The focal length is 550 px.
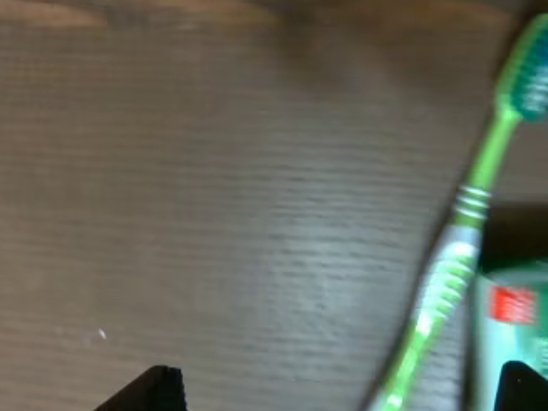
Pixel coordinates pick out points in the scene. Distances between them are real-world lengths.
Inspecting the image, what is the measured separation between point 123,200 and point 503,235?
136 millimetres

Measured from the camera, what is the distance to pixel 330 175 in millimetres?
185

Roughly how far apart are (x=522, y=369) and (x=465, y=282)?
0.354 ft

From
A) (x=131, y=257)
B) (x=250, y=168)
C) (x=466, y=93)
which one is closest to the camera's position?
(x=466, y=93)

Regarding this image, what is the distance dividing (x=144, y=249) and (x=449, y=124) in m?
0.12

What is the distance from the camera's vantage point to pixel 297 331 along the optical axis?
206 millimetres

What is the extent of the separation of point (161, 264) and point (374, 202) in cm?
8.3

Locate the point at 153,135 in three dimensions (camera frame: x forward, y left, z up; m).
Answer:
(0.194, 0.041, 0.025)

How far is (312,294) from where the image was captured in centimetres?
20.0

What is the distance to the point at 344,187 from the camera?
186 millimetres

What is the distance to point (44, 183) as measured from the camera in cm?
20.9

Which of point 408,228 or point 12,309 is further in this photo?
point 12,309

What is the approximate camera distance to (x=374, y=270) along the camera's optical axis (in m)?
0.19

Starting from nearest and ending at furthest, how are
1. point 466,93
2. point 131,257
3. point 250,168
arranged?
1. point 466,93
2. point 250,168
3. point 131,257

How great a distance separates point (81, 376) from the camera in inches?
9.18

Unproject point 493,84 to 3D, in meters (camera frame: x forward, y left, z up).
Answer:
(0.166, -0.069, 0.038)

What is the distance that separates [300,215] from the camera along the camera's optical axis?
0.19 metres

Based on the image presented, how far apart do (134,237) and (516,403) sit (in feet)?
0.51

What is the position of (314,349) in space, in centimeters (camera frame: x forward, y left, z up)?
(20.7, -1.6, -5.5)

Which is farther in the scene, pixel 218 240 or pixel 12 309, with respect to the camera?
pixel 12 309

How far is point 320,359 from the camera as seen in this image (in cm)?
20.8

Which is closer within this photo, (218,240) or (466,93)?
(466,93)
